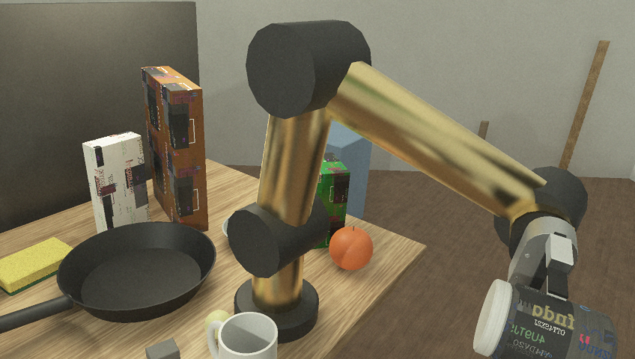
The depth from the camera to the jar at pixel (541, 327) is three hundred eighty-eight millimetres.
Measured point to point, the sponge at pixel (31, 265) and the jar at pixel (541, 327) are seven hundred thirty-six millimetres apart.
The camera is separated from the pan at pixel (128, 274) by seven hundred forty-seven millimetres.
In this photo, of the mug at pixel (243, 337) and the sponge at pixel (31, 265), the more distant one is the sponge.
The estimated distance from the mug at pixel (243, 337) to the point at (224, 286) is one hundred ninety-nine millimetres.
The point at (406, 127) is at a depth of five hundred eight millimetres.
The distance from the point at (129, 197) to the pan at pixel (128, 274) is one hundred sixty-four millimetres.
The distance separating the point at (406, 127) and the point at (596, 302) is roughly one thousand nine hundred sixteen millimetres.
